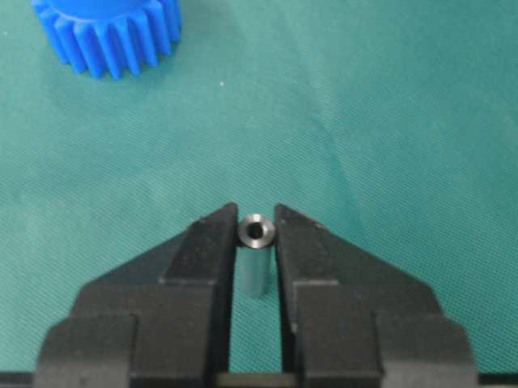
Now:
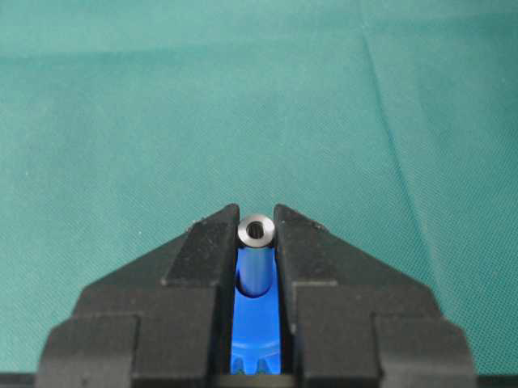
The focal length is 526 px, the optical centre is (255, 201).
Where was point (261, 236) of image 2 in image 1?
moved
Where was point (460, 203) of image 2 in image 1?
out of view
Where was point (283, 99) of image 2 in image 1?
out of view
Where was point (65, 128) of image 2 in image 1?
out of view
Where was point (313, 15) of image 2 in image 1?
out of view
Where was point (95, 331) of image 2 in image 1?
on the gripper
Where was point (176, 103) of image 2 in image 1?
out of view
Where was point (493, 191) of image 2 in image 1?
out of view
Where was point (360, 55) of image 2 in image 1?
out of view
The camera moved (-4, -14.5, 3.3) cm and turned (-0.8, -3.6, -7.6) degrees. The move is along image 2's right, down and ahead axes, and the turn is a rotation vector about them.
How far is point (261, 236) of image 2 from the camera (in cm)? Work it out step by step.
Match in image 1: it moved, so can't triangulate
Depth ≈ 14.5 cm
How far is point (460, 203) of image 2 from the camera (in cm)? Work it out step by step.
Match in image 1: out of view, so can't triangulate
Depth ≈ 25.6 cm
